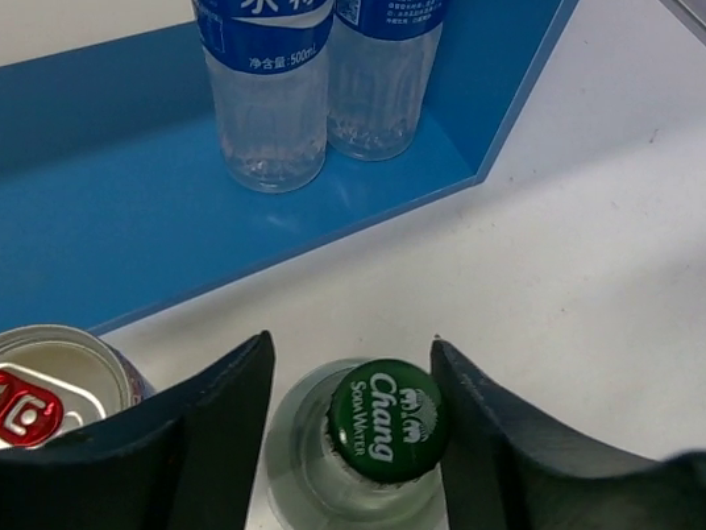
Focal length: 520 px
Operator: camera to pixel <207, 202> distance pls
In inches, please.
Robot: 12.3
Operator: What distance separates pixel <443, 157> from the camera in inches?
Robot: 13.5
Operator: Which is at a greater distance from the camera, pixel <657, 379> or pixel <186, 57>?
Robot: pixel <186, 57>
Operator: Estimate the distance from the camera to pixel <268, 215>. In inches, please.
Robot: 12.3
